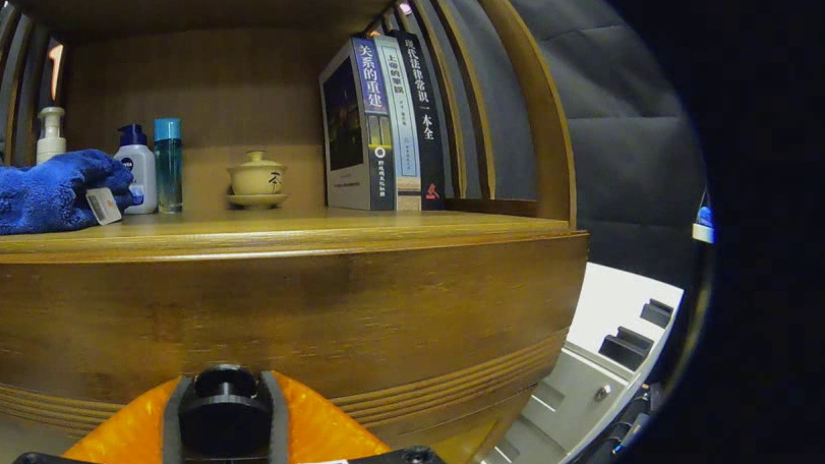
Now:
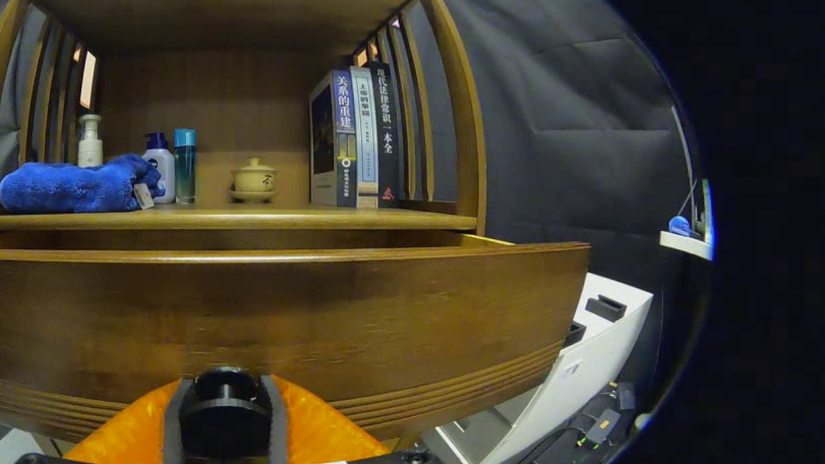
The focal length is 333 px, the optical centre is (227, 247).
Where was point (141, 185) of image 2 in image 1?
[101, 191]
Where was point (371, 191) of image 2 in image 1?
[413, 189]
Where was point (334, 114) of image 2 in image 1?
[358, 91]
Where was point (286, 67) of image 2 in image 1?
[288, 46]
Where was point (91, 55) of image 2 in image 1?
[55, 41]
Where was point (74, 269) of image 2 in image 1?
moved
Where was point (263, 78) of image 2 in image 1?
[262, 59]
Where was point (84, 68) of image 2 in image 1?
[46, 56]
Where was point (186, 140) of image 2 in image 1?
[168, 133]
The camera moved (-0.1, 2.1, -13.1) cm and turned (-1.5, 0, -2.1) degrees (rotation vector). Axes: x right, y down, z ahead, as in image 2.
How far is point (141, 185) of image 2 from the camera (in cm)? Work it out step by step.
Match in image 1: (101, 191)
Lens distortion: too large to triangulate
Estimated depth ~ 41.7 cm
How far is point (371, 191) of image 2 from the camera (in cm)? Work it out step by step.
Match in image 1: (413, 189)
Lens distortion: too large to triangulate
Estimated depth ~ 45.9 cm
